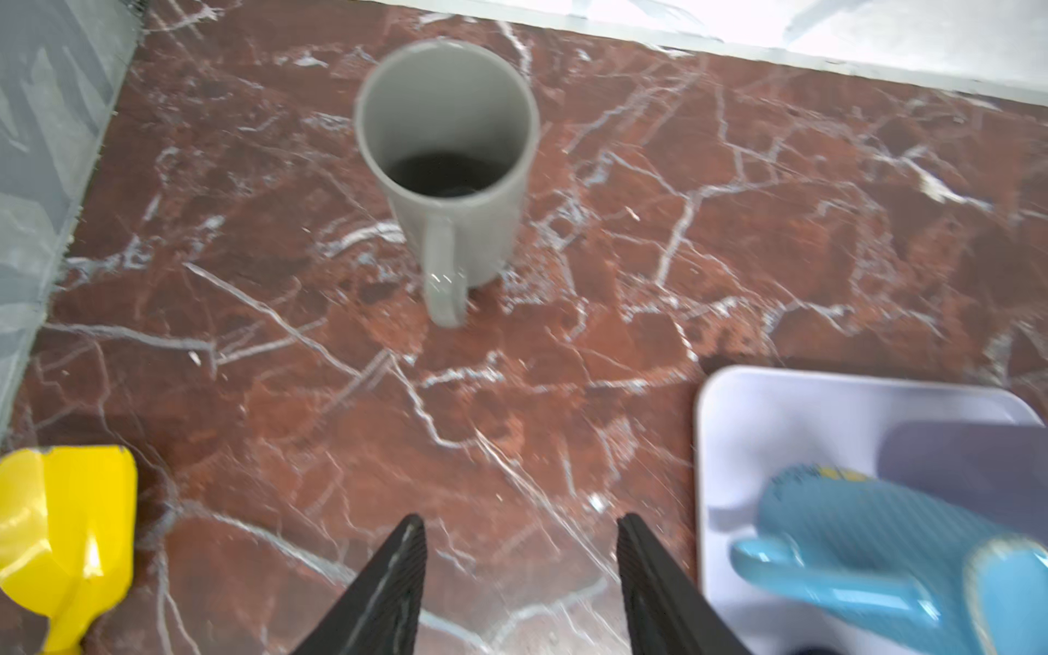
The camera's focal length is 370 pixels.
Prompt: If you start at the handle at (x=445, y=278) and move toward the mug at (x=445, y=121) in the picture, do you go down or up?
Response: up

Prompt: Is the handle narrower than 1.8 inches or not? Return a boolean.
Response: true

